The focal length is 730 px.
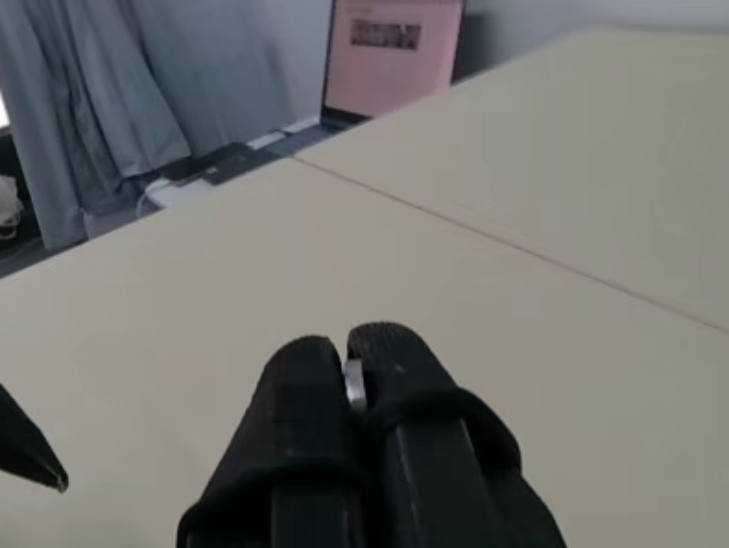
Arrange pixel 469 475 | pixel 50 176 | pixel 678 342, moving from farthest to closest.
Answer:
pixel 50 176 → pixel 678 342 → pixel 469 475

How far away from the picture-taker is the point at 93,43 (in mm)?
1219

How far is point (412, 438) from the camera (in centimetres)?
6.9

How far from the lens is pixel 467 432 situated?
2.85 inches

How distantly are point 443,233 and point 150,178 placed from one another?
96.8cm

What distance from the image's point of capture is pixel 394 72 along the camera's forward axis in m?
1.044

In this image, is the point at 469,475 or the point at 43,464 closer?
the point at 469,475

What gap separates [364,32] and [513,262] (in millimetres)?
742

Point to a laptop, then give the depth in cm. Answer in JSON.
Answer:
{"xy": [395, 41], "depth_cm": 103.3}

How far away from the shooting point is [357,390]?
0.079 meters

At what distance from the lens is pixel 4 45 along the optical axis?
1.174 meters

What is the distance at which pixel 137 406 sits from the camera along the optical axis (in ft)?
1.258

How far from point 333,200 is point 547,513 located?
1.733 feet

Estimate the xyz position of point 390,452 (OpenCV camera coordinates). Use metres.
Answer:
(0.002, 0.017, 0.068)

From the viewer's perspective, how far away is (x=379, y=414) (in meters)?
0.072

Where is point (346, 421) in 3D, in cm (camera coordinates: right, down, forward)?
(-0.2, 1.4, 7.2)

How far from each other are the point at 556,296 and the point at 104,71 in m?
1.069
